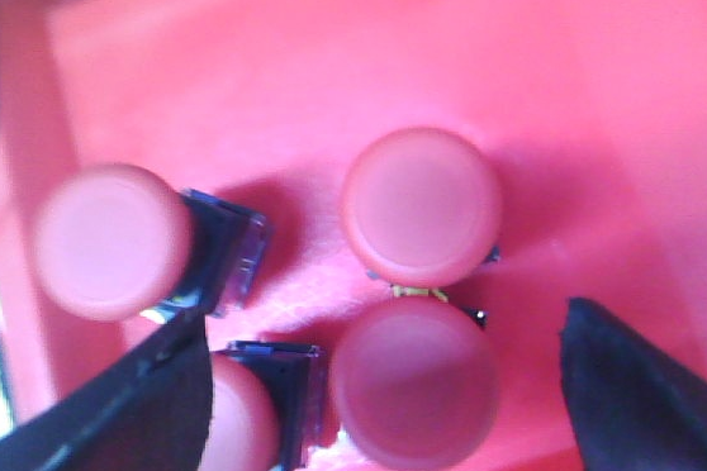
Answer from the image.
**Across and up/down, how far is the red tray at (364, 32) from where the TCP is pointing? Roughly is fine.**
Left by 11 mm and up by 41 mm.

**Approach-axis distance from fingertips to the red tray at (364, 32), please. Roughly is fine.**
Approx. 141 mm.

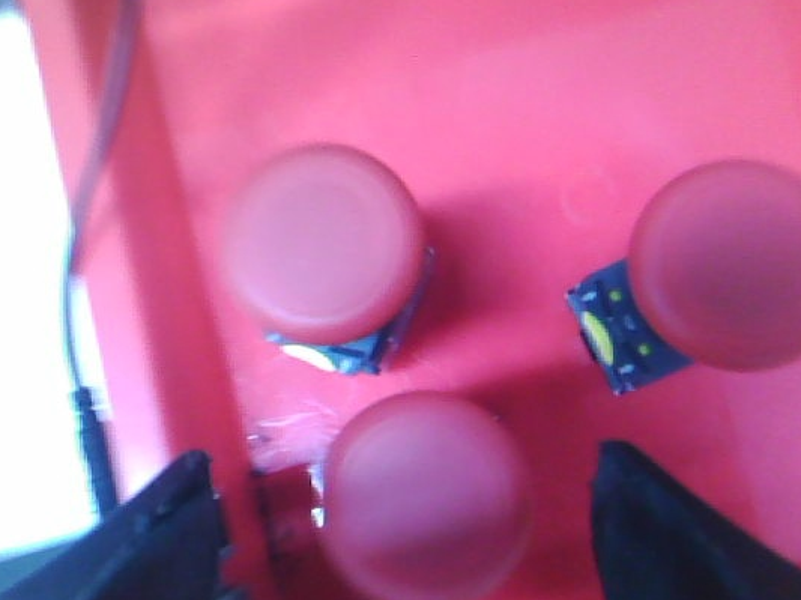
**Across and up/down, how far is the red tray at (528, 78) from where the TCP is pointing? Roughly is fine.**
Right by 34 mm and up by 55 mm.

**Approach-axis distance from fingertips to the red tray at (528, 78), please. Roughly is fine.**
Approx. 132 mm.

